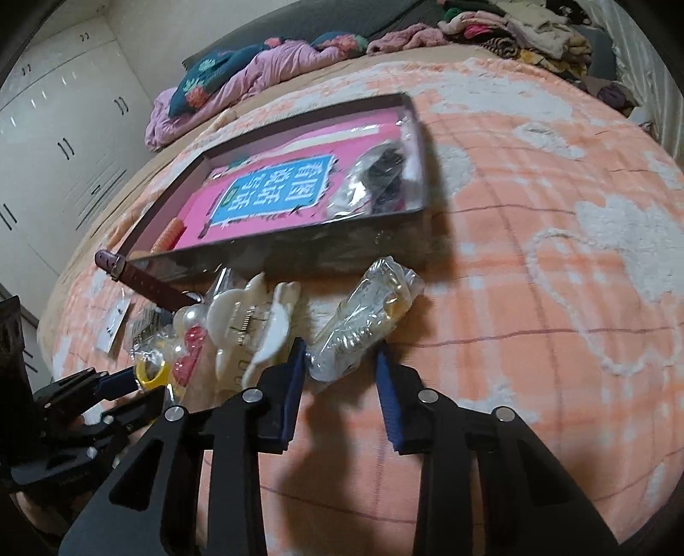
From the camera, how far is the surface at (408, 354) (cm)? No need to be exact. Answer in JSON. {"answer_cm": 11}
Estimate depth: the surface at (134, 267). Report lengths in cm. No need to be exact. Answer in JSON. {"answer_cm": 13}
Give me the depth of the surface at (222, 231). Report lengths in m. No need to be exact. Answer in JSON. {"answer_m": 0.22}
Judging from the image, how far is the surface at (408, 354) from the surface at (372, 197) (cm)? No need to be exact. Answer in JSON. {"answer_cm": 9}
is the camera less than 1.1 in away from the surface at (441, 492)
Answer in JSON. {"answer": false}
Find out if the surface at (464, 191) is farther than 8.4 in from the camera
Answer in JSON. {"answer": false}
